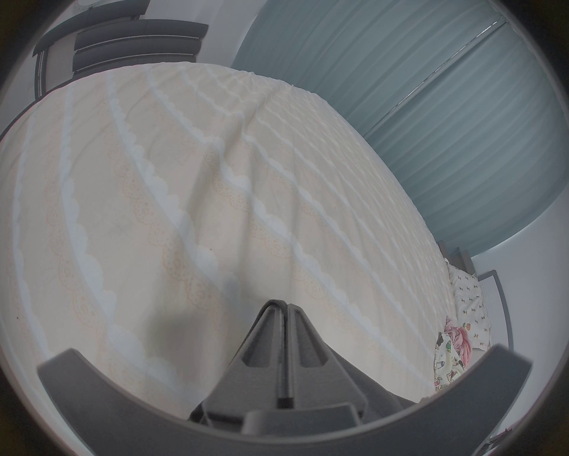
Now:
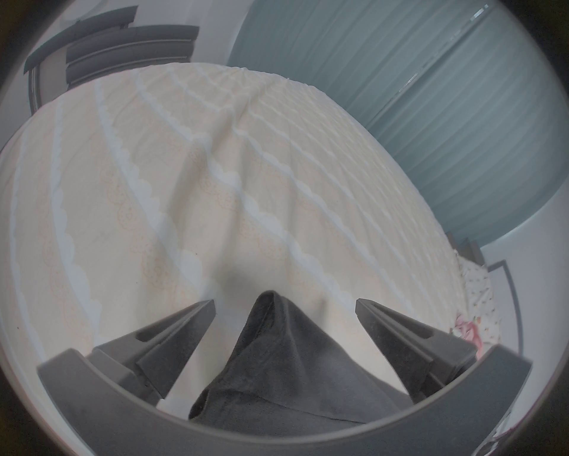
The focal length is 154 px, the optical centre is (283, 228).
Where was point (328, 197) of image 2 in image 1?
[326, 204]
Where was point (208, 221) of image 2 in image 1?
[221, 220]
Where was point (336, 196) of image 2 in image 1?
[334, 203]
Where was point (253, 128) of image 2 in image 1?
[260, 135]
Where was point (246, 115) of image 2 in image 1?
[253, 121]
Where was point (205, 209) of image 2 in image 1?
[218, 209]
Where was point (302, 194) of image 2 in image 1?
[304, 199]
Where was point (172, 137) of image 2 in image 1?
[185, 138]
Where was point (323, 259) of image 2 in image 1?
[321, 260]
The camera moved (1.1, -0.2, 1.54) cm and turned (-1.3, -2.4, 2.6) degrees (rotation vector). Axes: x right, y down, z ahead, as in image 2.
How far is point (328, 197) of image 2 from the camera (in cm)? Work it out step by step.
Same point in image 1: (326, 204)
Lens distortion: small
With the camera's turn undone = (326, 204) rotated by (1.3, 2.4, -2.6) degrees = (332, 198)
Parallax in x = 332 - 328 = 4 px, too small to triangulate
Depth ≈ 21.2 cm
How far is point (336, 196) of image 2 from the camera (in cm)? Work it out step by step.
Same point in image 1: (334, 203)
Lens distortion: small
With the camera's turn undone = (334, 203) rotated by (1.3, 2.4, -2.6) degrees = (340, 197)
Parallax in x = 340 - 336 = 4 px, too small to triangulate
Depth ≈ 22.3 cm
